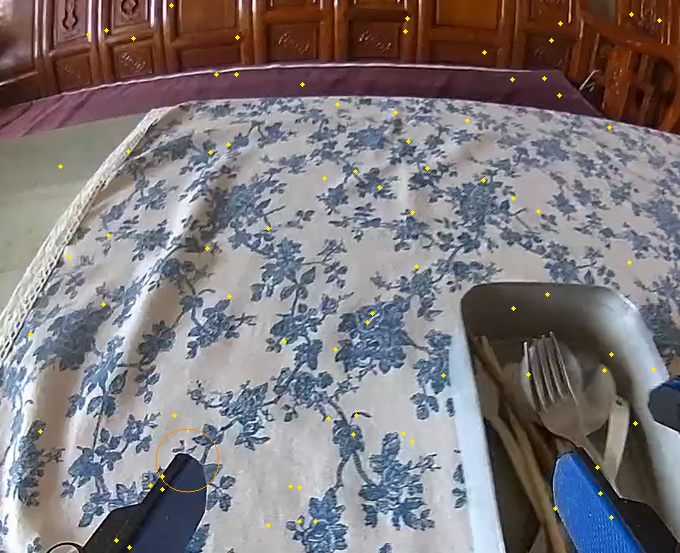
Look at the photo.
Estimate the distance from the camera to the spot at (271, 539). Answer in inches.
8.4 inches

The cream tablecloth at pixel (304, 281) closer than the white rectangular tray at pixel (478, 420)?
no

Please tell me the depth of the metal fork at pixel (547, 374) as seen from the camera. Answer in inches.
9.5 inches

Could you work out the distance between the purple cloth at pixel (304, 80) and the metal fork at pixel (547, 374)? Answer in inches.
39.4 inches

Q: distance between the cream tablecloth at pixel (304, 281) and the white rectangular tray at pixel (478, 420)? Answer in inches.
7.5 inches

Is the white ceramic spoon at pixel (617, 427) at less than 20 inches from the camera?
yes

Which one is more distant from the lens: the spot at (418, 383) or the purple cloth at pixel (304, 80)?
the purple cloth at pixel (304, 80)

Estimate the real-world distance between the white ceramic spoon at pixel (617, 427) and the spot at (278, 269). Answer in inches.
10.5 inches

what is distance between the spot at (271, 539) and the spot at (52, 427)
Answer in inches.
6.6 inches

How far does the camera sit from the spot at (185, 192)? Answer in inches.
18.4 inches

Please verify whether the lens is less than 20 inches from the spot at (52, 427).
yes

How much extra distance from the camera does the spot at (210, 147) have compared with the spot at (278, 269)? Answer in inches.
6.8 inches

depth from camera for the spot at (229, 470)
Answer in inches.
9.7 inches

